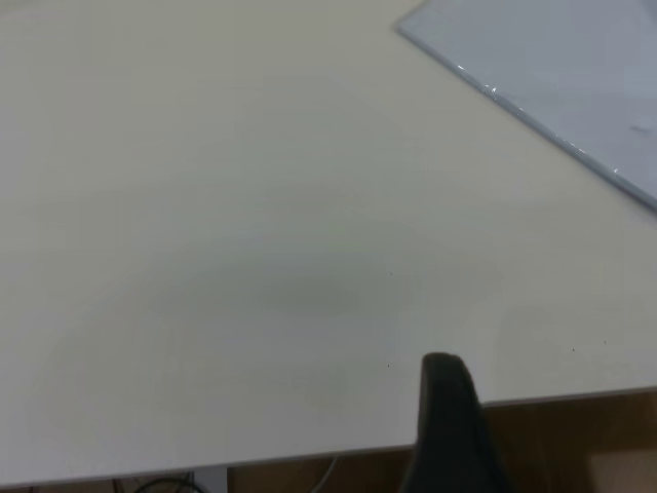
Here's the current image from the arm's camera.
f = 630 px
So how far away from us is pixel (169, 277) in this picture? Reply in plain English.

Roughly 511mm from the viewpoint.

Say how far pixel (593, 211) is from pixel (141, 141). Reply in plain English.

roughly 400mm

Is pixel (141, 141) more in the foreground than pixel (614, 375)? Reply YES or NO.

NO

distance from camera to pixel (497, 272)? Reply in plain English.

Roughly 513mm from the viewpoint.

